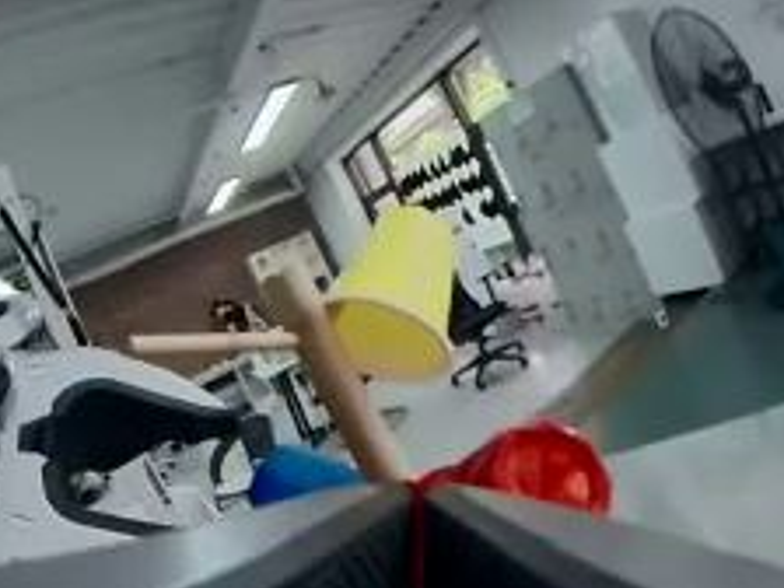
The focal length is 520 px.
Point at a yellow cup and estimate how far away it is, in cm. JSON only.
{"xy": [390, 306], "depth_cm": 22.9}
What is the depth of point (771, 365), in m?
1.799
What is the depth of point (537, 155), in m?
3.552
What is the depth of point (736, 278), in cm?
279.7
